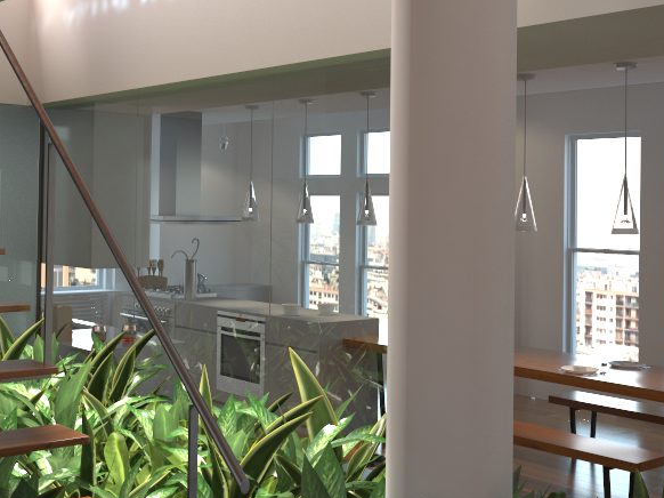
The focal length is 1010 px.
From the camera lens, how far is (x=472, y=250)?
252 centimetres

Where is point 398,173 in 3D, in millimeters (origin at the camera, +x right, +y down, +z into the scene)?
(171, -195, 2596)

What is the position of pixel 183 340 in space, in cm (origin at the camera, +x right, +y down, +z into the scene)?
(-75, 46, 512)

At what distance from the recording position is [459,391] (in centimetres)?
253

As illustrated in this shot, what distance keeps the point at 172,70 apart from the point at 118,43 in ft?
1.91

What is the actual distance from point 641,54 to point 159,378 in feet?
9.50

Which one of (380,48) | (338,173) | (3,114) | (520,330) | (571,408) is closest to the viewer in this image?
(380,48)

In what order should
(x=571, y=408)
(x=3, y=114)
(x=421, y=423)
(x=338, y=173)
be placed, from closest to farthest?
(x=421, y=423), (x=338, y=173), (x=3, y=114), (x=571, y=408)

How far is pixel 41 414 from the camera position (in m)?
4.44

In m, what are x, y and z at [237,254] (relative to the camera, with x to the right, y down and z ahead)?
(-0.44, 0.02, 4.76)

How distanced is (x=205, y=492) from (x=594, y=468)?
424 centimetres

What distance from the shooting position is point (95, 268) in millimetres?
5817

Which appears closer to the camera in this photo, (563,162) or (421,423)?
(421,423)

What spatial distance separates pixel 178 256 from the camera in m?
5.15

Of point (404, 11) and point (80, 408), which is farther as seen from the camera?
point (80, 408)

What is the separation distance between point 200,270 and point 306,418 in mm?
1830

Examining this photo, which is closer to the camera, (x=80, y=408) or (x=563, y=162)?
(x=80, y=408)

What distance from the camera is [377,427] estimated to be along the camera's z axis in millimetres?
3744

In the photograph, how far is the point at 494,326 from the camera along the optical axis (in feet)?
8.38

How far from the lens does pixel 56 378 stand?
4.90 metres

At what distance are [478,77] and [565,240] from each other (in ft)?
21.8

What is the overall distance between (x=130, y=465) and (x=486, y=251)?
7.11ft

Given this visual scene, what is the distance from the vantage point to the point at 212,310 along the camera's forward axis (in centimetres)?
493
